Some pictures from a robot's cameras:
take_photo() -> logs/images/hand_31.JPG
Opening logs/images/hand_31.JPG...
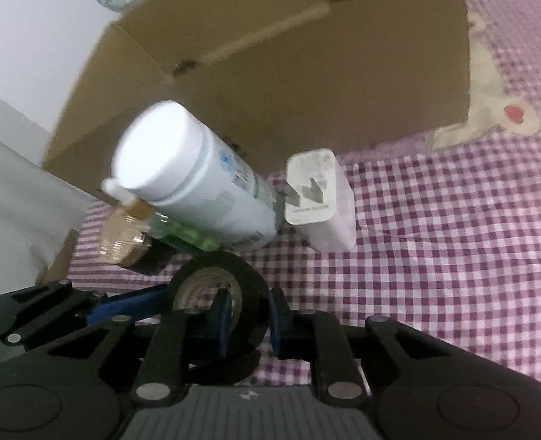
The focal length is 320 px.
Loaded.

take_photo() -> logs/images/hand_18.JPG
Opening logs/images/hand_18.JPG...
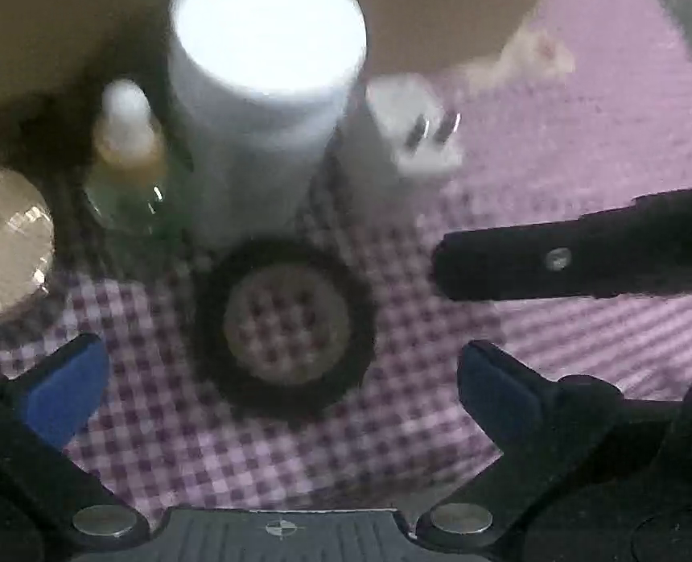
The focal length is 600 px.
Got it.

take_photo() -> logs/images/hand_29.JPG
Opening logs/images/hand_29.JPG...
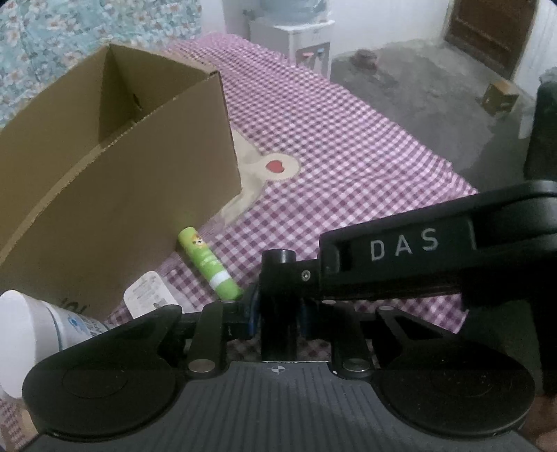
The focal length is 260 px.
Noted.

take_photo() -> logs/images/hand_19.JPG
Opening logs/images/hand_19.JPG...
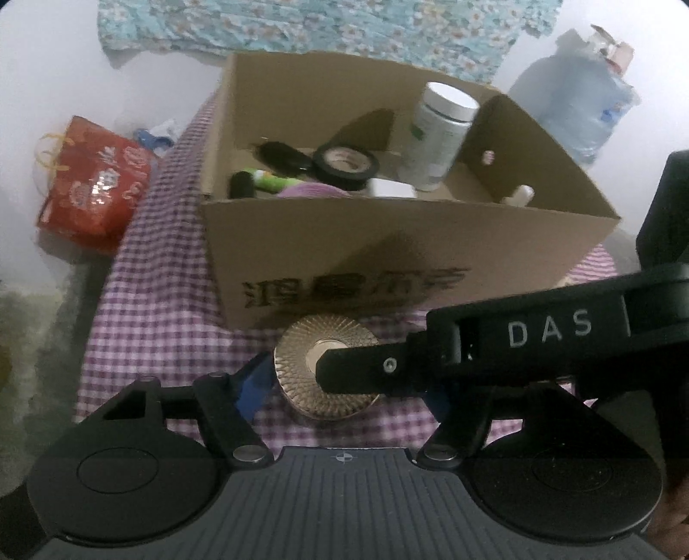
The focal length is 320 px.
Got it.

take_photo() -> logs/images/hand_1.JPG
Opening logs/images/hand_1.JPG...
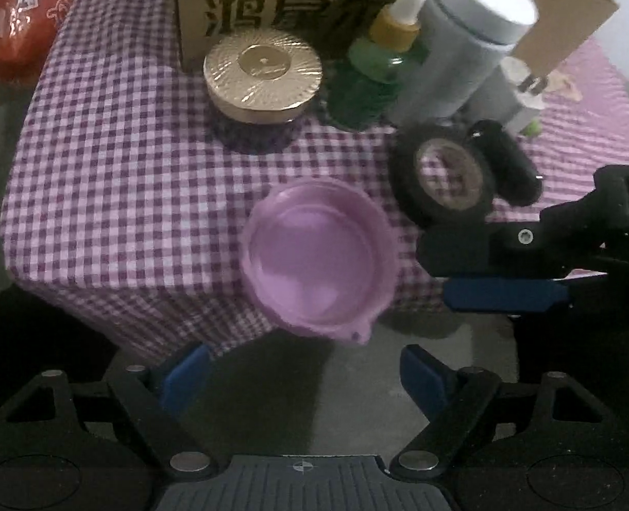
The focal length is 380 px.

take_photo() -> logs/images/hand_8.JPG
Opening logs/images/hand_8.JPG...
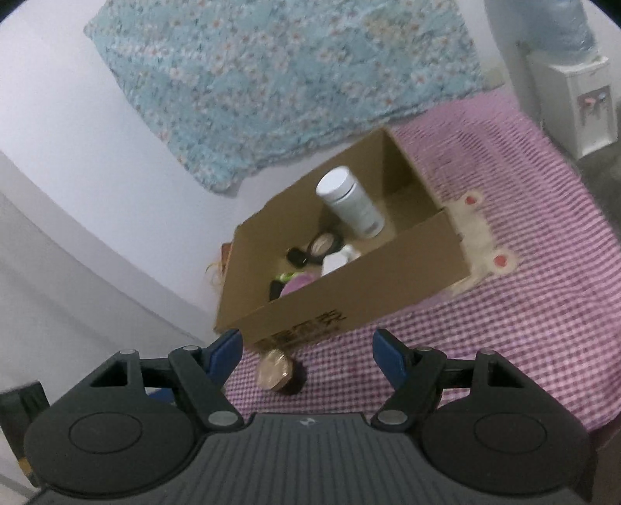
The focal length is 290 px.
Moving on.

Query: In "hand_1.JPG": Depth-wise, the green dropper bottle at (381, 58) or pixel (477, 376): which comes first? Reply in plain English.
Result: Going with pixel (477, 376).
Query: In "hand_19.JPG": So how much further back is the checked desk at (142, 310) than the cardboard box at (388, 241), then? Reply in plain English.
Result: My estimate is 0.033 m.
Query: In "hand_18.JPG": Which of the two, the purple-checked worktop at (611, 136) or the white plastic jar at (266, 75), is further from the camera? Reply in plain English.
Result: Farther: the purple-checked worktop
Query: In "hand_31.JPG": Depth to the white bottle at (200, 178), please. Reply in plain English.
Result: That's 0.148 m.
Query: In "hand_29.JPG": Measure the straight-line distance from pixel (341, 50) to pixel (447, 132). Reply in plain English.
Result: About 0.738 m, straight-line.
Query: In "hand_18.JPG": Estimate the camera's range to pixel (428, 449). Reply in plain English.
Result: Roughly 0.214 m from the viewpoint.
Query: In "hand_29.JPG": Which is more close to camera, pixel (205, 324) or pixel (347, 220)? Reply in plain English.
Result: Pixel (205, 324) is nearer.
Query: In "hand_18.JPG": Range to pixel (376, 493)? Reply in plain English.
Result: The camera is 0.203 m from pixel (376, 493).
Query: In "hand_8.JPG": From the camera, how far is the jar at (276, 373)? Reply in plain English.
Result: That's 0.336 m.
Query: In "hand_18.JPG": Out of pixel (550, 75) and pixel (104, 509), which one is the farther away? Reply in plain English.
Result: The more distant is pixel (550, 75).
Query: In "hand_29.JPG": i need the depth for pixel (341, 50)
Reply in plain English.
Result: About 1.179 m.
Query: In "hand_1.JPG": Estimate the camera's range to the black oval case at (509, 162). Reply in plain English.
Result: Its depth is about 0.204 m.
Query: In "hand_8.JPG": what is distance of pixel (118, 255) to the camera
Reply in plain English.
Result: It's 0.779 m away.
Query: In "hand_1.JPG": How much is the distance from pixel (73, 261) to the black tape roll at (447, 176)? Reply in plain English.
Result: About 0.192 m, straight-line.
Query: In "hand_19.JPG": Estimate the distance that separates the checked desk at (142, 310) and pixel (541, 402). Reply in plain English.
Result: Straight line: 0.218 m.
